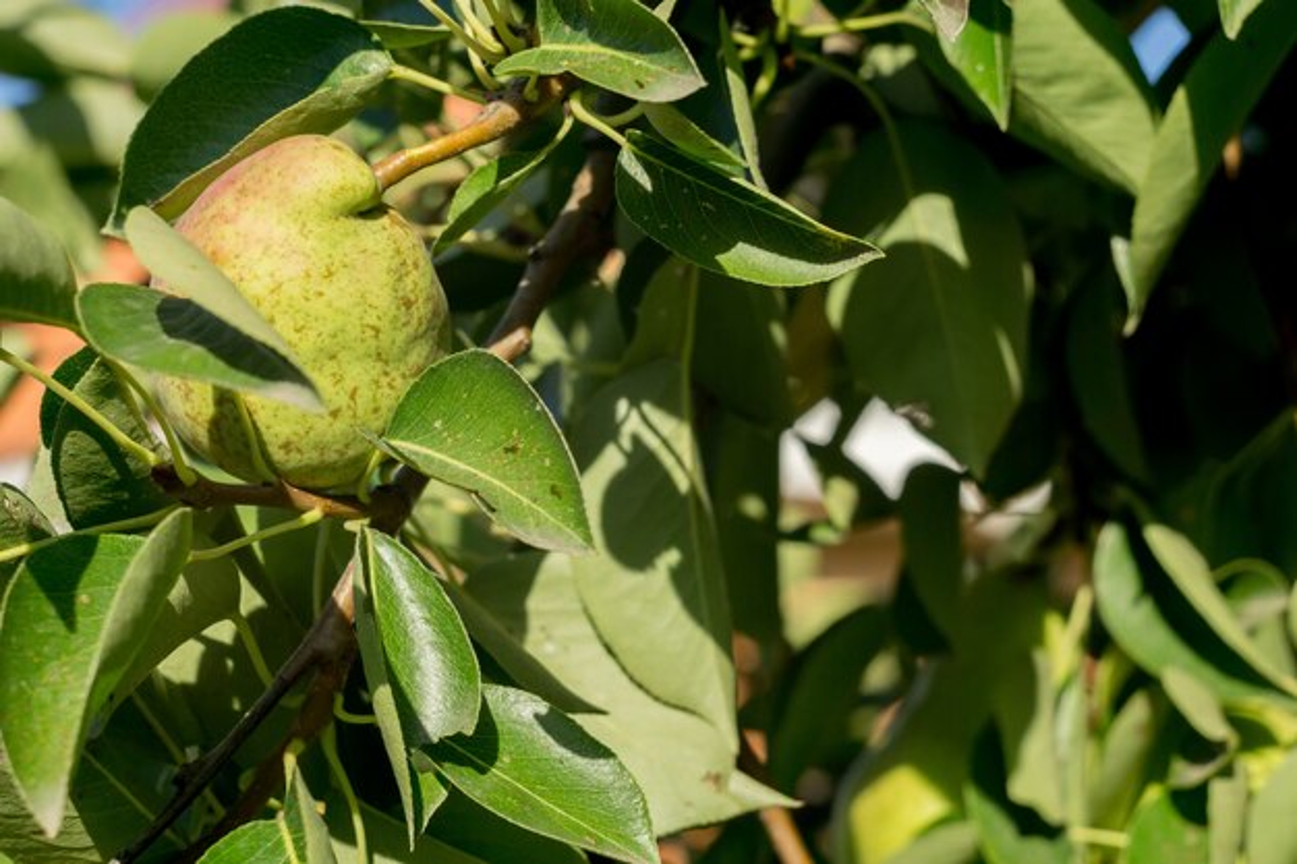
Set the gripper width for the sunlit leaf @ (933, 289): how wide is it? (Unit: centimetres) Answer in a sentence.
To grasp the sunlit leaf @ (933, 289), the gripper must open about 5.2cm.
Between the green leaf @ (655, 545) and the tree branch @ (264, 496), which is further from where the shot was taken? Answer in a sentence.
Seen from the camera, of the tree branch @ (264, 496) and the green leaf @ (655, 545) the further one is the green leaf.
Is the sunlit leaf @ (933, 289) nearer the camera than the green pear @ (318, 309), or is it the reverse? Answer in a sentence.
In this photo, of the sunlit leaf @ (933, 289) and the green pear @ (318, 309), the one closer to the camera is the green pear.
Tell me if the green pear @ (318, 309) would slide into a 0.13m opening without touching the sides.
Yes.
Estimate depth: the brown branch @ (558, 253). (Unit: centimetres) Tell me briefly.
Measured from the camera, the brown branch @ (558, 253) is 68.5cm away.
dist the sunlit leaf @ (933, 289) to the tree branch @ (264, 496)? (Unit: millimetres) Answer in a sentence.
Taking depth into account, the sunlit leaf @ (933, 289) and the tree branch @ (264, 496) are 213mm apart.
